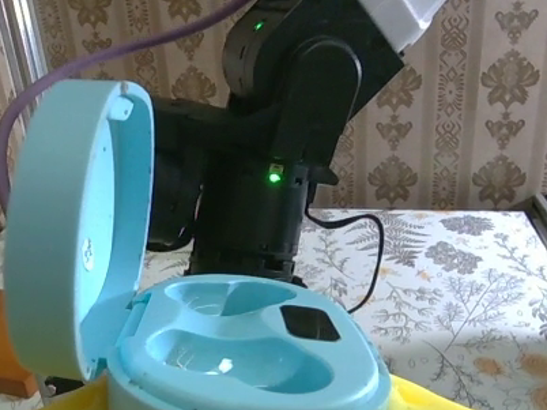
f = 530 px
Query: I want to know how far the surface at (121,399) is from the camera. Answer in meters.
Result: 0.063 meters.
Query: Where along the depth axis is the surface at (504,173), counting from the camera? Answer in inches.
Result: 28.9 inches.
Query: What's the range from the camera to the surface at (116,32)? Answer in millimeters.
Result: 753 millimeters.
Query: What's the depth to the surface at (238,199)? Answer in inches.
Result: 10.2 inches.
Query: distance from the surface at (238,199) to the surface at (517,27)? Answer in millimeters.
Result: 555 millimeters.
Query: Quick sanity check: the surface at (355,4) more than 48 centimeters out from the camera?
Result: No.
